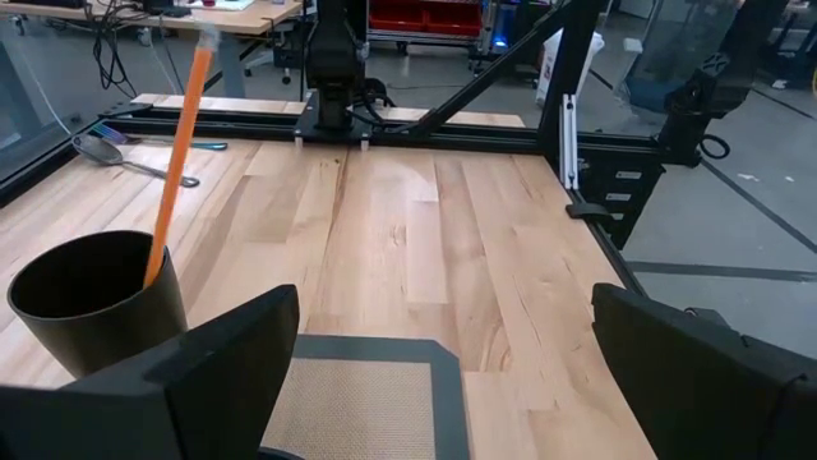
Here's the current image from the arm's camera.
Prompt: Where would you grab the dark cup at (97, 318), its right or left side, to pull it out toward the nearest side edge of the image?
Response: Left.

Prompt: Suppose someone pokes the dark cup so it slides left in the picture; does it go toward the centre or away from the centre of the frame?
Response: Away from the centre.

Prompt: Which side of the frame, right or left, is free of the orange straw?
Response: Right.

